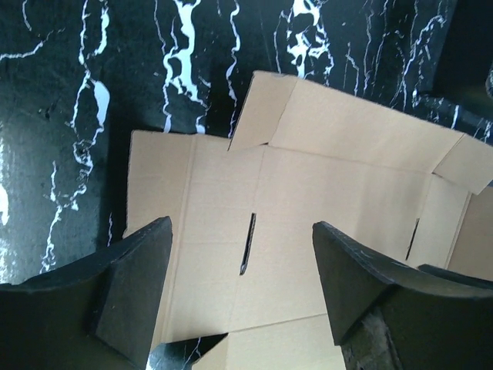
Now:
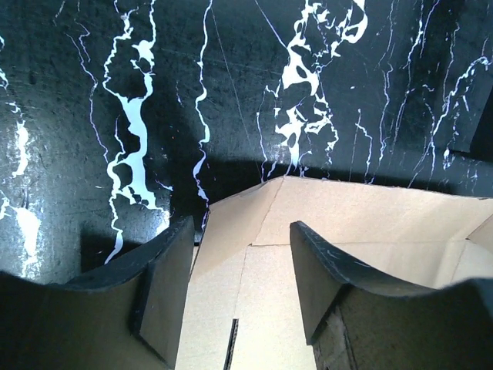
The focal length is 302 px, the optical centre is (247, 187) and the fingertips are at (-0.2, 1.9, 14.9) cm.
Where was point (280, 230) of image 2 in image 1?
[291, 133]
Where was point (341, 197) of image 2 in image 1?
[339, 106]
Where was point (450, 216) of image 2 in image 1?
[424, 144]
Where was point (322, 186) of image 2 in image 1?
[325, 91]
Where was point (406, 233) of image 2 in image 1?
[386, 157]
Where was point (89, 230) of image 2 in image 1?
[146, 111]
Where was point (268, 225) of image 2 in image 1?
[282, 125]
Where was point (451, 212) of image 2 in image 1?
[426, 140]
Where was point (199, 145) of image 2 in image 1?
[231, 52]
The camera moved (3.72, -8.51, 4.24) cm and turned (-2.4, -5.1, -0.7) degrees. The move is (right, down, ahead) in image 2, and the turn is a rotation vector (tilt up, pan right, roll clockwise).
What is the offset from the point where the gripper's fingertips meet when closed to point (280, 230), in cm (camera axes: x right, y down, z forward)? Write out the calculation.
Match in image 1: (291, 133)
Lens distortion: small
Without the rotation = (291, 133) rotated by (2.4, 5.1, 0.7) degrees = (320, 119)
Shift in y = 119 - 230 = -111 px
Pixels from centre = 119 - 187 = -68 px
Depth = (focal length * move down - pixels from centre * move ahead) / shift = (302 * (-8.51) - (-68) * 4.24) / (-111) = (-2570.02 - (-288.32)) / (-111) = -2281.7 / (-111) = 20.6 cm
Right of the camera = (x - centre x) * depth / focal length = (280 - 247) * 20.6 / 302 = 2.3 cm
Down from the camera = (y - centre y) * depth / focal length = (230 - 187) * 20.6 / 302 = 2.9 cm
From the fingertips = (right, down, depth) - fingertips = (2.3, 2.9, 20.6) - (-0.2, 1.9, 14.9) = (2.5, 1.0, 5.7) cm
Between the fingers? no
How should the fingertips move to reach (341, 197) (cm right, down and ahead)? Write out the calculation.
Match in image 1: (339, 106)
Lens distortion: small
Without the rotation = (339, 106) rotated by (2.4, 5.1, 0.7) degrees = (372, 91)
Shift in y = 91 - 197 = -106 px
Pixels from centre = 91 - 187 = -96 px
Depth = (focal length * move down - pixels from centre * move ahead) / shift = (302 * (-8.51) - (-96) * 4.24) / (-106) = (-2570.02 - (-407.04)) / (-106) = -2162.98 / (-106) = 20.4 cm
Right of the camera = (x - centre x) * depth / focal length = (341 - 247) * 20.4 / 302 = 6.3 cm
Down from the camera = (y - centre y) * depth / focal length = (197 - 187) * 20.4 / 302 = 0.7 cm
From the fingertips = (right, down, depth) - fingertips = (6.3, 0.7, 20.4) - (-0.2, 1.9, 14.9) = (6.5, -1.2, 5.5) cm
Between the fingers? no
